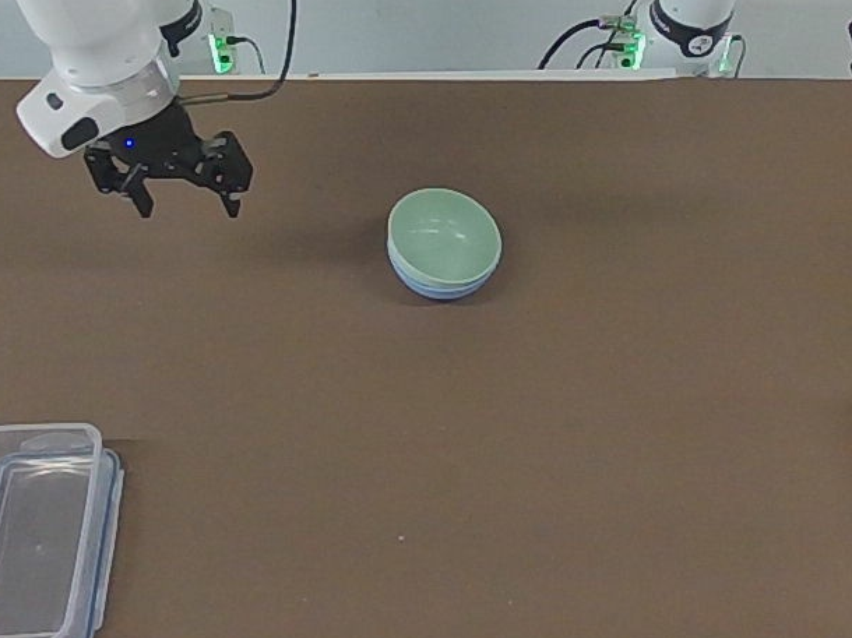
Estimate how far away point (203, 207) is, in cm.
110.6
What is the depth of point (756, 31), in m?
2.021
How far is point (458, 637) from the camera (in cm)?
81.2
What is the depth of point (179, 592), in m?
0.833
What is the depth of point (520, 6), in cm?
194.0
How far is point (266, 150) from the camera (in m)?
1.164
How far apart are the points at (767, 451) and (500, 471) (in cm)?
29.0
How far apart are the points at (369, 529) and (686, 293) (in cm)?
47.2
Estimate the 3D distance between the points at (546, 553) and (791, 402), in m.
0.330
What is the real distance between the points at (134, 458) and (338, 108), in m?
0.548
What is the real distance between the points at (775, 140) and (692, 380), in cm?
40.7
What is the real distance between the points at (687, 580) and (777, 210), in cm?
50.3
